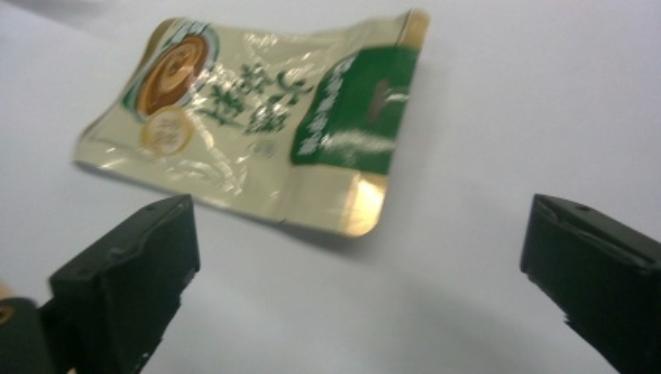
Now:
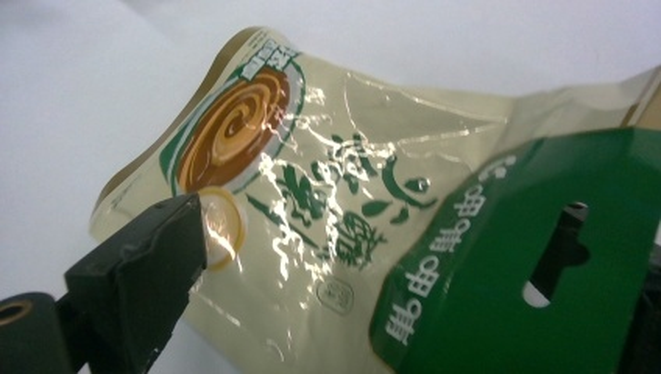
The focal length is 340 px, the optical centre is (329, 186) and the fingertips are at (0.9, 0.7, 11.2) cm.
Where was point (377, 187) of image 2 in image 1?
[275, 88]
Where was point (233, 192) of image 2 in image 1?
[181, 106]
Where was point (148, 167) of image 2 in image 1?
[114, 110]
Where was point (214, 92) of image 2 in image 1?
[155, 55]
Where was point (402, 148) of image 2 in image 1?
[288, 65]
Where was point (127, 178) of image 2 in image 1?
[98, 123]
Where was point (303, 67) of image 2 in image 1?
[215, 30]
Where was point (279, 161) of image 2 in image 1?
[210, 83]
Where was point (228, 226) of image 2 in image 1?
[181, 126]
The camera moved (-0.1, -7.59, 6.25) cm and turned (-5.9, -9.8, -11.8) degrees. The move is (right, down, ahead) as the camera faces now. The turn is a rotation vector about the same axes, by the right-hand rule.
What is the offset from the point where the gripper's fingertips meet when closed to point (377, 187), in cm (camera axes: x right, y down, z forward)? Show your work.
Same point in image 1: (275, 88)
Lens distortion: small
With the camera's turn undone = (275, 88) rotated by (5.9, 9.8, 11.8) degrees = (358, 47)
Disparity in y = 47 - 187 = -140 px
Pixels from centre = 47 - 186 = -139 px
Depth = (focal length * move down - pixels from centre * move ahead) / disparity = (340 * (-7.59) - (-139) * 6.25) / (-140) = (-2580.6 - (-868.75)) / (-140) = -1711.85 / (-140) = 12.2 cm
Right of the camera = (x - centre x) * depth / focal length = (377 - 329) * 12.2 / 340 = 1.7 cm
Down from the camera = (y - centre y) * depth / focal length = (187 - 186) * 12.2 / 340 = 0.0 cm
From the fingertips = (right, down, depth) - fingertips = (1.7, 0.0, 12.2) - (0.9, 0.7, 11.2) = (0.8, -0.7, 1.0) cm
Between the fingers? maybe
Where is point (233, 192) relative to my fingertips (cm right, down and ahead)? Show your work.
Same point in image 1: (181, 106)
Lens distortion: small
With the camera's turn undone = (181, 106) rotated by (5.9, 9.8, 11.8) degrees = (264, 51)
Disparity in y = 51 - 192 = -141 px
Pixels from centre = 51 - 186 = -135 px
Depth = (focal length * move down - pixels from centre * move ahead) / disparity = (340 * (-7.59) - (-135) * 6.25) / (-141) = (-2580.6 - (-843.75)) / (-141) = -1736.85 / (-141) = 12.3 cm
Right of the camera = (x - centre x) * depth / focal length = (233 - 329) * 12.3 / 340 = -3.5 cm
Down from the camera = (y - centre y) * depth / focal length = (192 - 186) * 12.3 / 340 = 0.2 cm
From the fingertips = (right, down, depth) - fingertips = (-3.5, 0.2, 12.3) - (0.9, 0.7, 11.2) = (-4.4, -0.5, 1.1) cm
Between the fingers? maybe
